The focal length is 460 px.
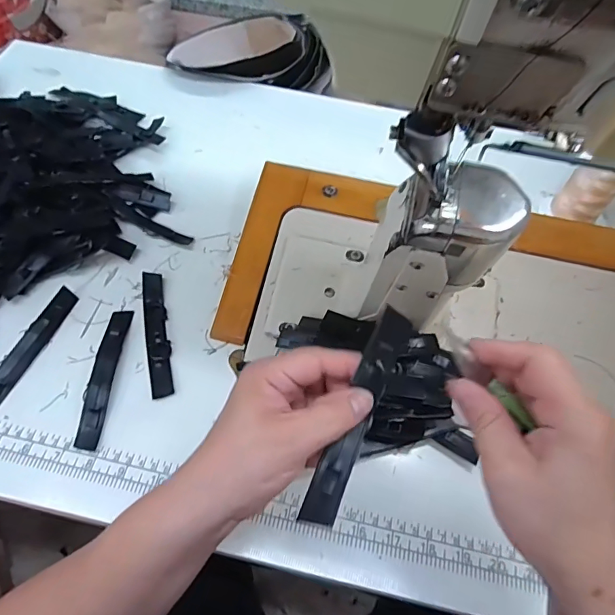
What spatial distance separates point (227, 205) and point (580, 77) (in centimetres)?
38.2

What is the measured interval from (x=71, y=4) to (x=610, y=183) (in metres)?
0.81

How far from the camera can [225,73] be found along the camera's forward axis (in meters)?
0.59

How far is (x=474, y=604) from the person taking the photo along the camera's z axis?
318mm

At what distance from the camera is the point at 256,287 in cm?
42.4

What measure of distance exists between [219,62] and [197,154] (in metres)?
0.15

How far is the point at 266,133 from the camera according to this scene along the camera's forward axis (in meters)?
0.55

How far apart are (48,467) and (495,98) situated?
14.66 inches

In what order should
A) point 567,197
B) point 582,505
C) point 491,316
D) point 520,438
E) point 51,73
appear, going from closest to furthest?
point 582,505
point 520,438
point 491,316
point 567,197
point 51,73

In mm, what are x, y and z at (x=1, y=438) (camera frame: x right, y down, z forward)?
(-235, 100, 347)

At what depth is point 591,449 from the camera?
0.20 metres

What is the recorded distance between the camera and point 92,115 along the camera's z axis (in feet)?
1.70

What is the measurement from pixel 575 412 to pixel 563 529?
0.05 metres

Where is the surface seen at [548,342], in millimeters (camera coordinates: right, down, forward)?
(214, 31, 408)

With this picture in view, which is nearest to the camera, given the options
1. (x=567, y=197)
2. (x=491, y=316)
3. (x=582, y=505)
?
(x=582, y=505)

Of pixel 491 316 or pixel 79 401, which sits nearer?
pixel 79 401

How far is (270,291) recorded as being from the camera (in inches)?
16.46

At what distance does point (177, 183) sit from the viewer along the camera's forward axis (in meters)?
0.49

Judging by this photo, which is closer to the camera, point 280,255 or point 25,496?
point 25,496

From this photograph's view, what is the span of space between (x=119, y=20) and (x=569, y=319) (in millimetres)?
761

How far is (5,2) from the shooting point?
25.80 inches

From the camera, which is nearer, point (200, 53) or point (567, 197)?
point (567, 197)

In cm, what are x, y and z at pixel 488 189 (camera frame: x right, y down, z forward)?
(10.1, -6.6, 25.5)
